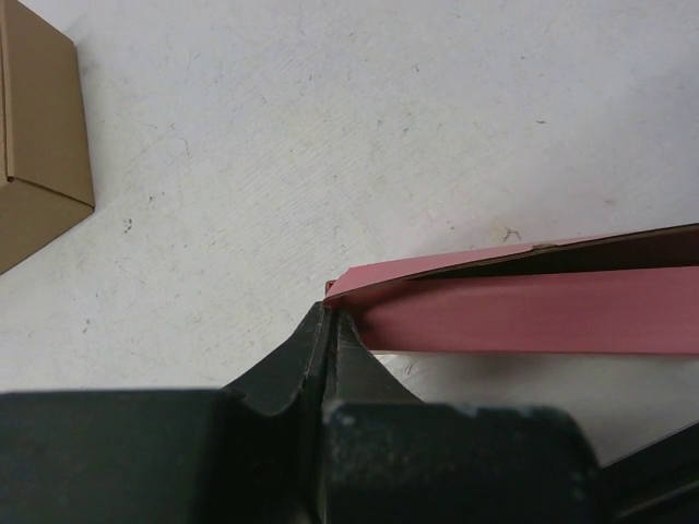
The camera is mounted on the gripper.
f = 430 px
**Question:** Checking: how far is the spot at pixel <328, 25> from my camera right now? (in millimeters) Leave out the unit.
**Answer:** 278

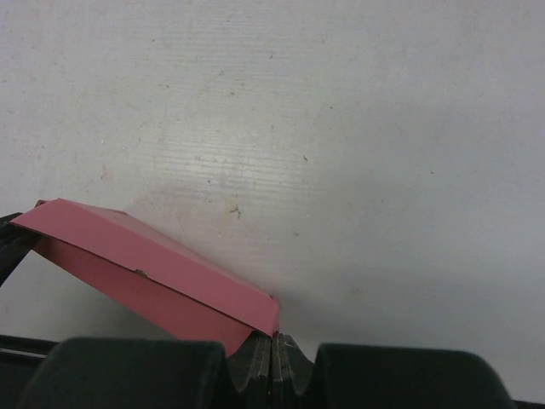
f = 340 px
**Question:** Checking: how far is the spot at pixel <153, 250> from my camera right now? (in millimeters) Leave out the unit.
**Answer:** 156

